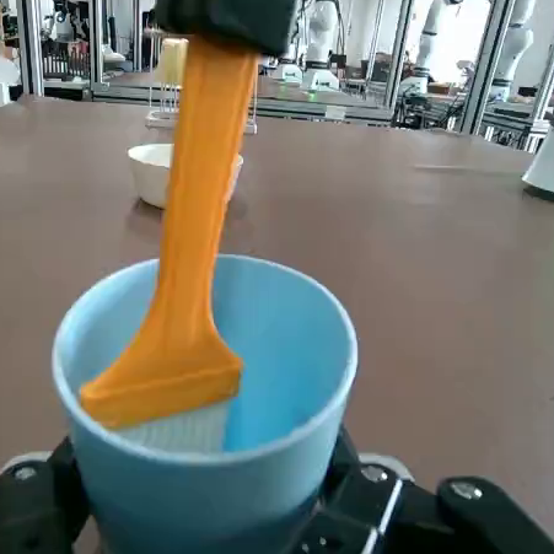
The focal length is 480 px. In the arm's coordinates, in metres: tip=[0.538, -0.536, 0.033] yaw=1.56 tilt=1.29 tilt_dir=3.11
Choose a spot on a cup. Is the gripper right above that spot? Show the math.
Cup: at (269, 376)
Going straight down, the gripper lands at: (215, 420)
Error right in the picture ~ 0.015 m
Error up in the picture ~ -0.007 m (measured parallel to the ground, though from here the point appears above the landing spot)
Picture right, in the arm's axes = (cos(yaw), sin(yaw)) = (cos(1.56), sin(1.56)) = (0.011, 1.000)
Picture up, in the arm's axes = (-sin(yaw), cos(yaw)) = (-1.000, 0.011)
Move = error right * picture right + error up * picture up = 0.015 * (0.011, 1.000) + (-0.007) * (-1.000, 0.011) = (0.007, 0.015) m
Goal = tip + move = (0.538, -0.536) + (0.007, 0.015) = (0.545, -0.521) m
Distance to move = sqrt(0.007**2 + 0.015**2) = 0.017 m
Lined up (within 0.02 m)? 0.017 < 0.02, so yes
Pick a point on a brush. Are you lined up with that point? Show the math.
Brush: at (191, 273)
Going straight down, the gripper lands at: (215, 420)
Error right in the picture ~ -0.006 m
Error up in the picture ~ -0.034 m (measured parallel to the ground, though from here the point appears above the landing spot)
Picture right, in the arm's axes = (cos(yaw), sin(yaw)) = (cos(1.56), sin(1.56)) = (0.011, 1.000)
Picture up, in the arm's axes = (-sin(yaw), cos(yaw)) = (-1.000, 0.011)
Move = error right * picture right + error up * picture up = -0.006 * (0.011, 1.000) + (-0.034) * (-1.000, 0.011) = (0.034, -0.006) m
Goal = tip + move = (0.538, -0.536) + (0.034, -0.006) = (0.572, -0.542) m
Distance to move = sqrt(0.034**2 + (-0.006)**2) = 0.035 m
Lined up (within 0.02 m)? 0.035 >= 0.02, so no
